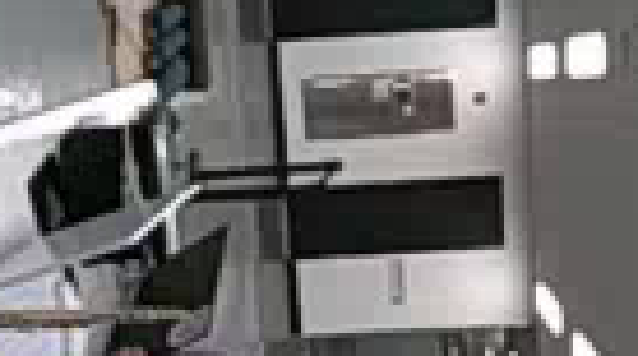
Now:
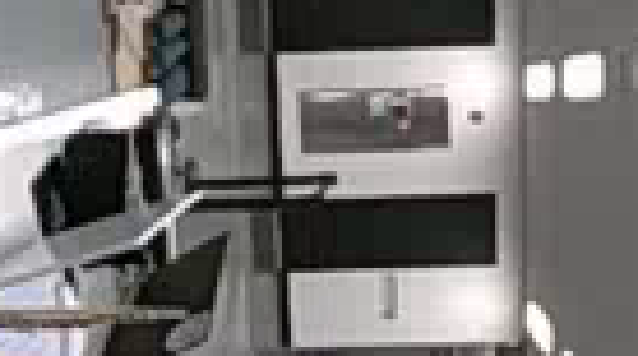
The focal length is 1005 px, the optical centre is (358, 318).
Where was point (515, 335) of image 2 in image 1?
[525, 316]
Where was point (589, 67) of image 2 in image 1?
[592, 45]
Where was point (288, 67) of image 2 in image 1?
[291, 54]
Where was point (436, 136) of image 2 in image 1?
[441, 119]
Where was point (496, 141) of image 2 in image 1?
[501, 122]
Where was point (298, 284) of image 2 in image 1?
[305, 271]
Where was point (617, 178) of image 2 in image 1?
[622, 156]
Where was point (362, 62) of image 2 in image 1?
[364, 47]
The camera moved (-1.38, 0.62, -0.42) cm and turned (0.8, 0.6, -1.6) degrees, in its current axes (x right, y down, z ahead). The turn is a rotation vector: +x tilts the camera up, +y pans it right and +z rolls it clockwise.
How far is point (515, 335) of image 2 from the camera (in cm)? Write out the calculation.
Match in image 1: (525, 316)
Lens distortion: small
Corrected for the turn = (525, 316) rotated by (-0.8, -0.6, 1.6) degrees = (514, 335)
Disparity in x = 514 - 515 = -1 px, too small to triangulate
Depth by eye: about 1045.6 cm
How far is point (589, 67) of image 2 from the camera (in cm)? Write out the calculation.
Match in image 1: (592, 45)
Lens distortion: small
Corrected for the turn = (592, 45) rotated by (-0.8, -0.6, 1.6) degrees = (587, 67)
Disparity in x = 587 - 589 = -2 px, too small to triangulate
Depth by eye: about 692.1 cm
